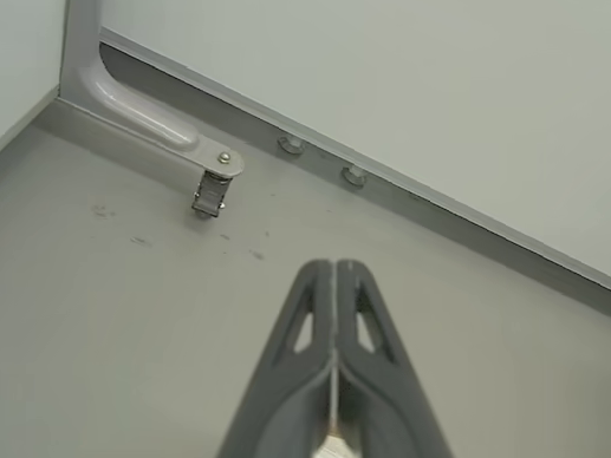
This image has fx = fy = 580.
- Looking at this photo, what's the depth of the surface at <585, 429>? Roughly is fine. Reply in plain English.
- Around 71 cm.
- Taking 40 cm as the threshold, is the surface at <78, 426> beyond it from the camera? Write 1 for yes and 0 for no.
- 1
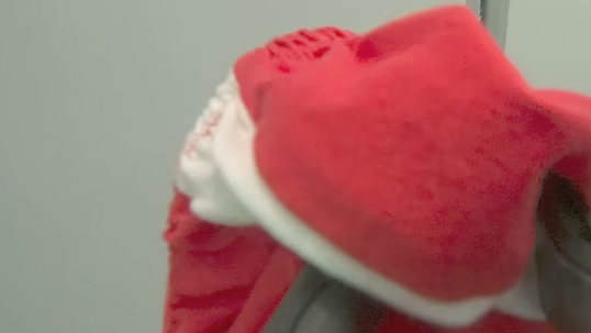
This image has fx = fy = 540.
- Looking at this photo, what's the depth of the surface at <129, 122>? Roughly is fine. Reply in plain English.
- Around 60 cm.
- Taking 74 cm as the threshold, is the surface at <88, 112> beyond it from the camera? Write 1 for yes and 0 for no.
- 0
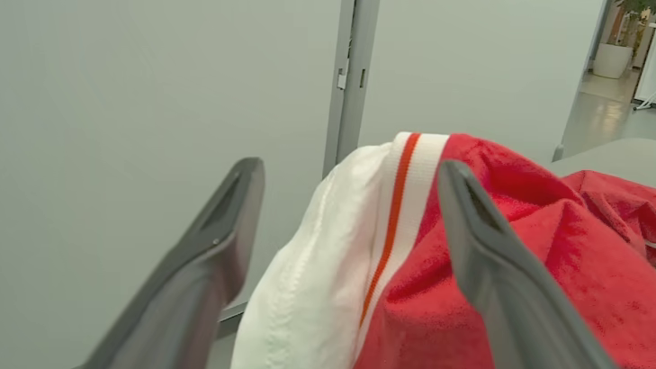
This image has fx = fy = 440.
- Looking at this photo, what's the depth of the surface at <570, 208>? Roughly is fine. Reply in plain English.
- Around 14 cm.
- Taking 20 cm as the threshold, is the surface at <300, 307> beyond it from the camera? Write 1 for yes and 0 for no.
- 0
